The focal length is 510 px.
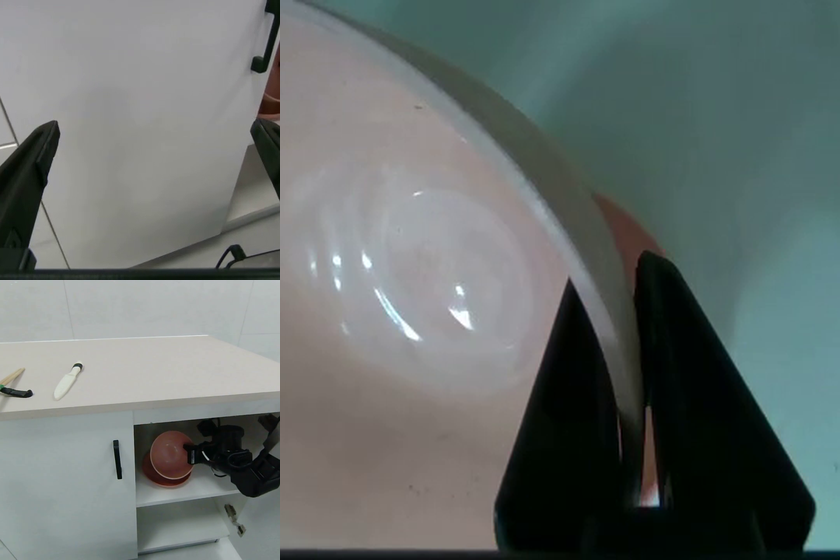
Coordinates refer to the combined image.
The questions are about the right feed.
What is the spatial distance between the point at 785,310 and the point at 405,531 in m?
0.14

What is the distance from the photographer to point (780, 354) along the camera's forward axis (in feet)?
0.53

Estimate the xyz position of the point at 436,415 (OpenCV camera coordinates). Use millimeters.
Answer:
(-39, 44, 164)

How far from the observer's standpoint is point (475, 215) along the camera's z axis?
0.14m

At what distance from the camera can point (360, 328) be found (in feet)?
0.55

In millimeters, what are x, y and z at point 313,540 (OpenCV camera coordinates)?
(-70, 75, 148)

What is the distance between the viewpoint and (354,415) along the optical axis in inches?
6.51

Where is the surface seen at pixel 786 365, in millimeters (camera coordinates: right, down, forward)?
(74, 28, 159)

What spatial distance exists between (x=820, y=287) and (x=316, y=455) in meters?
0.17

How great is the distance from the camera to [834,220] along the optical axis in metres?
0.17

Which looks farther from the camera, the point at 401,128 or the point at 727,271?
the point at 727,271

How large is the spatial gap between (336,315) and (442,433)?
51 millimetres

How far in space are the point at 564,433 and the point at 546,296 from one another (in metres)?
0.07

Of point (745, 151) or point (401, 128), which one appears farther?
point (745, 151)

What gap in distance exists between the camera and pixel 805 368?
15.7cm

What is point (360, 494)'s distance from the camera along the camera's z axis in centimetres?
15.5

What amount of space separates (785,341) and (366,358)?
0.450 ft

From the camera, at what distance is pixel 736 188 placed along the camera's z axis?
18.2 centimetres

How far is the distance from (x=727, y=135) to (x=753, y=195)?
1.03 inches

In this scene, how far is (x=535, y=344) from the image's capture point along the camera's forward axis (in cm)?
15.4
